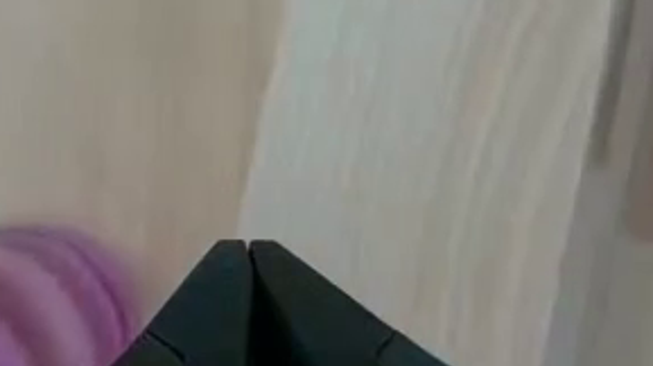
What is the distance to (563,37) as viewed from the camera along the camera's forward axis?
0.209 metres

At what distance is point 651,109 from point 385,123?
0.103m

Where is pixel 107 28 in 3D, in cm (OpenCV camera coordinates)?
(-6.1, -4.3, 19.6)

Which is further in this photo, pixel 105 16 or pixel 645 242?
pixel 645 242

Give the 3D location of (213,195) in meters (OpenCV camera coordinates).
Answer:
(-0.031, 0.003, 0.199)

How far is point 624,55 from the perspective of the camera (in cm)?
25.7

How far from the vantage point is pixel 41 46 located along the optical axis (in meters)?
0.193

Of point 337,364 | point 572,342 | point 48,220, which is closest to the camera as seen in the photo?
point 337,364

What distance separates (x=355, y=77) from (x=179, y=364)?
14.5 centimetres

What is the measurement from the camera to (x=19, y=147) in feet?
0.633

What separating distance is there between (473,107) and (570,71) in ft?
0.090

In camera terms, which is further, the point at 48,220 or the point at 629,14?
the point at 629,14

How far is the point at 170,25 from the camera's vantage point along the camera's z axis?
198mm

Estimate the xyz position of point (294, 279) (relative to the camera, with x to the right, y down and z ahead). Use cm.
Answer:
(-0.4, 1.2, 9.2)

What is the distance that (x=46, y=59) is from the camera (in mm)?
194

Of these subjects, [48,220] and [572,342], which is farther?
[572,342]

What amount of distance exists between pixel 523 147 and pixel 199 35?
0.092 meters

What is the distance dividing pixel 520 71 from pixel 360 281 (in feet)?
0.233

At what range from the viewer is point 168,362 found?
0.220 feet

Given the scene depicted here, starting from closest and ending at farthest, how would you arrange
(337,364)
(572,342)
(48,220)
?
(337,364), (48,220), (572,342)

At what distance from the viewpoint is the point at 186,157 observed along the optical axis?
0.198 meters

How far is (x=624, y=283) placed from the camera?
0.256 meters

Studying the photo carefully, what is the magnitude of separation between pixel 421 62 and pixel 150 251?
0.296 feet
